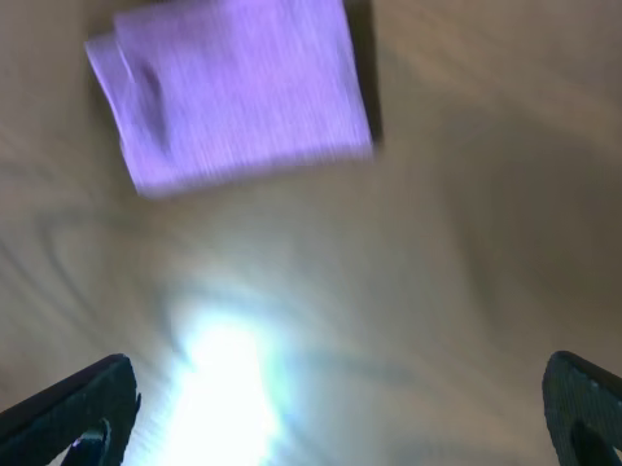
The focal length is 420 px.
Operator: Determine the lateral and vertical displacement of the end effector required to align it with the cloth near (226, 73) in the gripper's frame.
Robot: Left by 6.7 cm, then up by 5.3 cm
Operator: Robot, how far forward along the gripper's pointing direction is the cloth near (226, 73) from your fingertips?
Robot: 20.3 cm
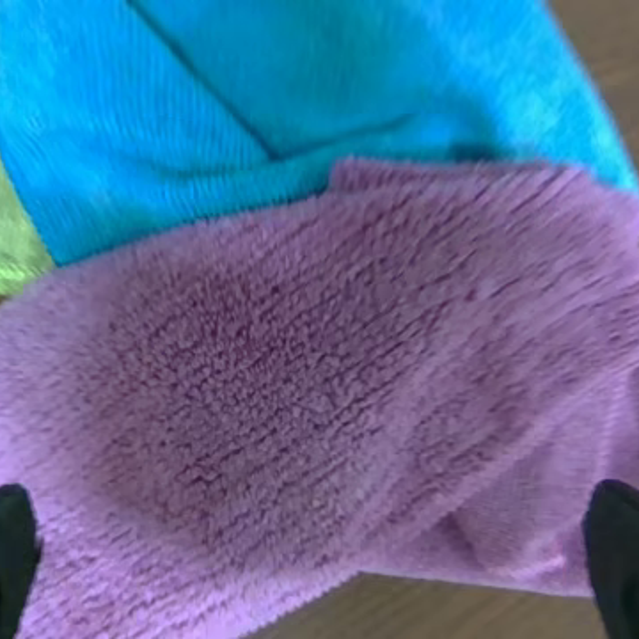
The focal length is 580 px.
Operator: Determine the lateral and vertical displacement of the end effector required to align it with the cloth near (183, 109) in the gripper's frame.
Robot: Left by 2.9 cm, then up by 5.9 cm
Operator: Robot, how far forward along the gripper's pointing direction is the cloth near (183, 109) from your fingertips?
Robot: 7.6 cm
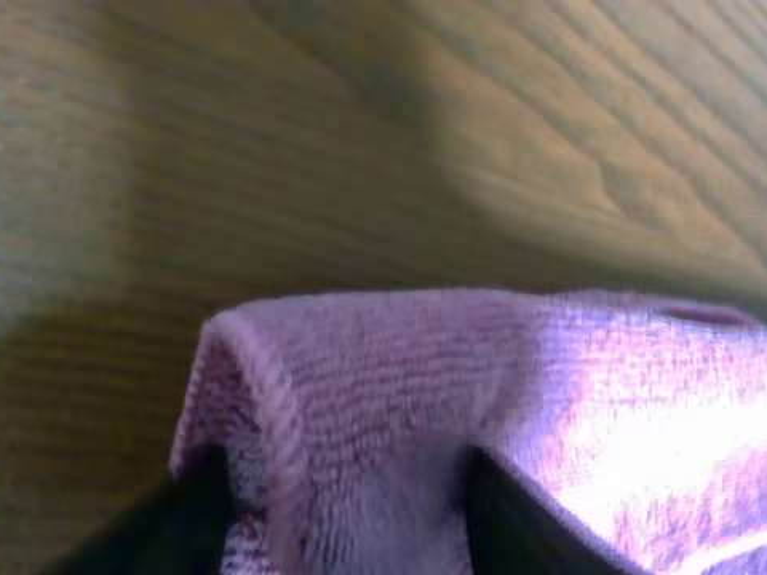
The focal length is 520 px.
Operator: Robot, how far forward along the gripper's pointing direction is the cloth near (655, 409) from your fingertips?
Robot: 3.3 cm
